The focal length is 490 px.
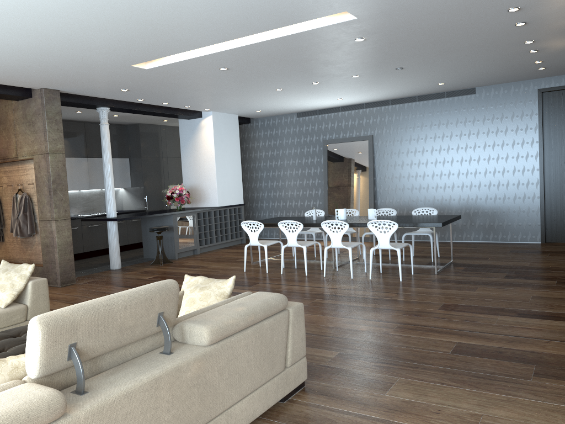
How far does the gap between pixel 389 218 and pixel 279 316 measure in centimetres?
501

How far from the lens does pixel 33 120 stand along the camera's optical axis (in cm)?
744

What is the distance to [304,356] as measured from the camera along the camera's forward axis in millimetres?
3368

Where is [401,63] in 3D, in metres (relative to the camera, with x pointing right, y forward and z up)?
(1.71, 6.98, 2.12)

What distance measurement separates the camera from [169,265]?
889 cm

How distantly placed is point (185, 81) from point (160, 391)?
235 inches

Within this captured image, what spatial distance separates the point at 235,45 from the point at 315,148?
581 centimetres

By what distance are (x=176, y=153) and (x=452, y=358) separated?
10247 millimetres

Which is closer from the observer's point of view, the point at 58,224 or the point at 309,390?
the point at 309,390

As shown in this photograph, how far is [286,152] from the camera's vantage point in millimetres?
11750

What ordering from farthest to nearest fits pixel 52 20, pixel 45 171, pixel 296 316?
pixel 45 171 → pixel 52 20 → pixel 296 316

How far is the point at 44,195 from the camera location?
745cm

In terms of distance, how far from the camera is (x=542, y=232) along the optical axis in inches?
355

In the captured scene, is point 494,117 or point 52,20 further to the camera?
point 494,117

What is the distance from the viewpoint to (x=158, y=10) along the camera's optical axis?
4345 millimetres

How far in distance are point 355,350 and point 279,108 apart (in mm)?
7514

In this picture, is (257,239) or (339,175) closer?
(257,239)

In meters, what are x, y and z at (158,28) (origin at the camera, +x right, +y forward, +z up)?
(-1.24, 4.86, 1.82)

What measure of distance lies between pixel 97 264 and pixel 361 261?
5.16 metres

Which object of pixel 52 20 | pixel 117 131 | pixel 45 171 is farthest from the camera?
pixel 117 131

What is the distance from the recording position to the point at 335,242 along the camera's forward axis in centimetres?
696

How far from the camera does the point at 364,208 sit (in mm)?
10646

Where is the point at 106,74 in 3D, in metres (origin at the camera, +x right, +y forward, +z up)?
(-2.39, 6.66, 1.87)
